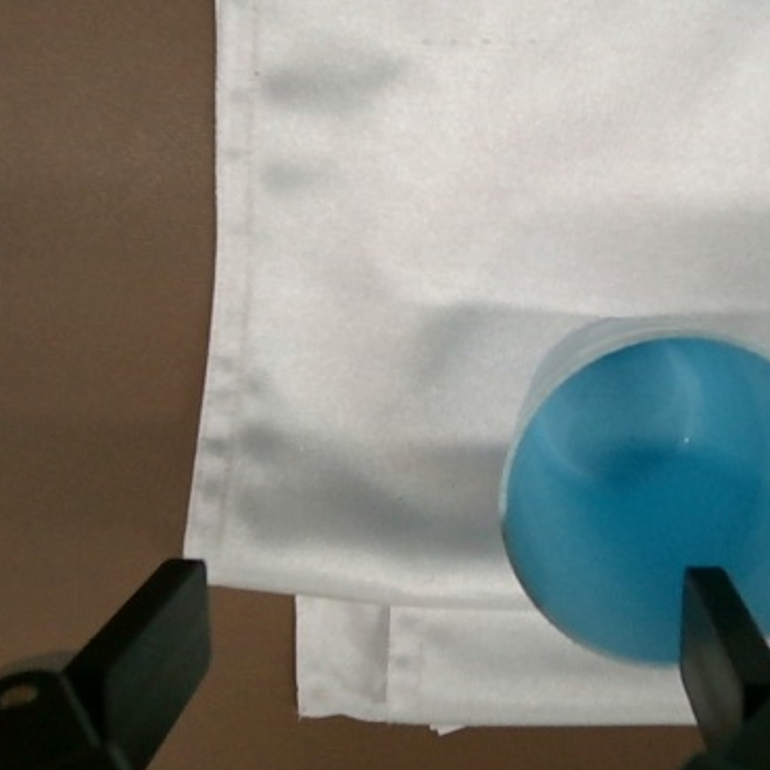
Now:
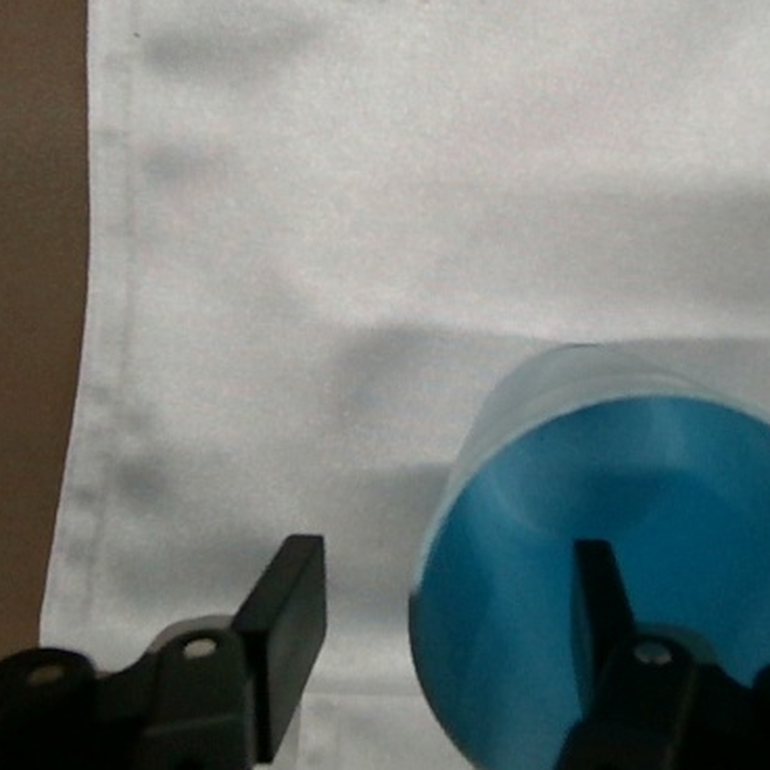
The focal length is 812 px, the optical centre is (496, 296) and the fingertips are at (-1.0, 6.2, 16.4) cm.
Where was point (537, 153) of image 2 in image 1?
[578, 163]
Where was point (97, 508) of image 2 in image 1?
[226, 455]
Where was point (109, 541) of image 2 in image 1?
[236, 481]
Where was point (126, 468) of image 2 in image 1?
[247, 423]
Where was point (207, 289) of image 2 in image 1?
[312, 276]
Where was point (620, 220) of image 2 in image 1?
[647, 216]
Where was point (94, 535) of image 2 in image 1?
[225, 476]
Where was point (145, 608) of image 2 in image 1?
[266, 535]
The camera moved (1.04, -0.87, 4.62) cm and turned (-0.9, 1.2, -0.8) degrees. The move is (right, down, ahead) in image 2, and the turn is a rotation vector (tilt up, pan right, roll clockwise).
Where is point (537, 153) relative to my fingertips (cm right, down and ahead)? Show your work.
In image 1: (578, 163)
Lens distortion: small
With the camera's turn undone = (578, 163) rotated by (0.9, -1.2, 0.8) degrees = (563, 151)
Disparity in x = 563 - 537 = 26 px
Pixels from centre = 563 - 496 = 67 px
Depth = (focal length · move right - pixels from centre · move ahead) / disparity = (812 · 1.04 - 67 · 4.62) / 26 = (844.48 - 309.54) / 26 = 534.94 / 26 = 20.6 cm
Right of the camera = (x - centre x) · depth / focal length = (537 - 496) · 20.6 / 812 = 1.0 cm
Down from the camera = (y - centre y) · depth / focal length = (153 - 296) · 20.6 / 812 = -3.6 cm
Offset = (right, down, depth) - fingertips = (1.0, -3.6, 20.6) - (-1.0, 6.2, 16.4) = (2.0, -9.8, 4.2) cm
Between the fingers? no
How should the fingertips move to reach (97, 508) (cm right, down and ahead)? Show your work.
In image 1: (226, 455)
Lens distortion: small
With the camera's turn undone = (226, 455) rotated by (0.9, -1.2, 0.8) degrees = (206, 439)
Disparity in x = 206 - 97 = 109 px
Pixels from centre = 206 - 496 = -290 px
Depth = (focal length · move right - pixels from centre · move ahead) / disparity = (812 · 1.04 - (-290) · 4.62) / 109 = (844.48 - (-1339.8)) / 109 = 2184.28 / 109 = 20.0 cm
Right of the camera = (x - centre x) · depth / focal length = (97 - 496) · 20.0 / 812 = -9.8 cm
Down from the camera = (y - centre y) · depth / focal length = (508 - 296) · 20.0 / 812 = 5.2 cm
Offset = (right, down, depth) - fingertips = (-9.8, 5.2, 20.0) - (-1.0, 6.2, 16.4) = (-8.8, -1.0, 3.6) cm
Between the fingers? no
